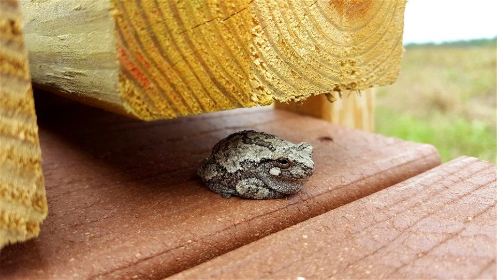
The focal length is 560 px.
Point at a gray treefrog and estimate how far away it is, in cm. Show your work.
Position in the image: (257, 166)
Endpoints: (199, 168), (313, 164)
Span in pixels = √((313 - 199)² + (168 - 164)²) = 114 px
True span ≈ 3.8 cm
Depth = focal length · true span / span in pixels = 560 · 3.8 / 114 = 18.7 cm
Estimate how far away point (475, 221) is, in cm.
16.3
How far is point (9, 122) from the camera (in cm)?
14.0
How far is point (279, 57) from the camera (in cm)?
17.0
